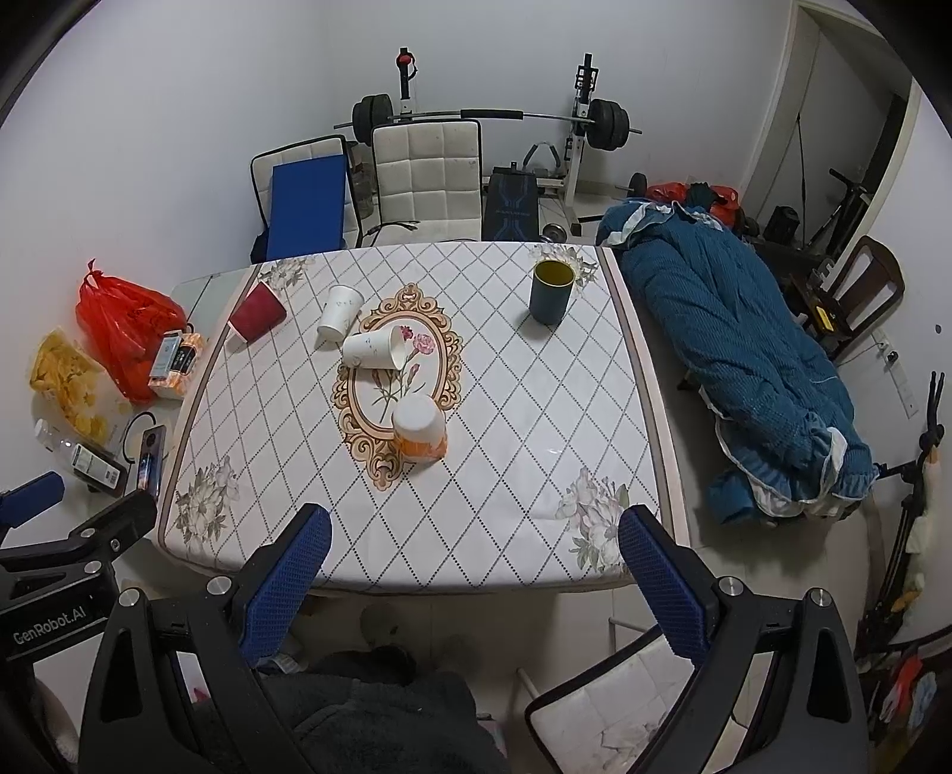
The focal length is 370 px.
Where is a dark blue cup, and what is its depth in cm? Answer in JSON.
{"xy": [553, 292], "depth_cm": 56.8}
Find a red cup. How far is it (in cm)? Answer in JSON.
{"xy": [256, 311], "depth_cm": 60.2}
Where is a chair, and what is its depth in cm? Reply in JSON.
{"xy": [625, 697], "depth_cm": 52.5}
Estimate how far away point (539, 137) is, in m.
1.843
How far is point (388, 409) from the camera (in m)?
0.559
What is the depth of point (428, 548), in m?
0.455
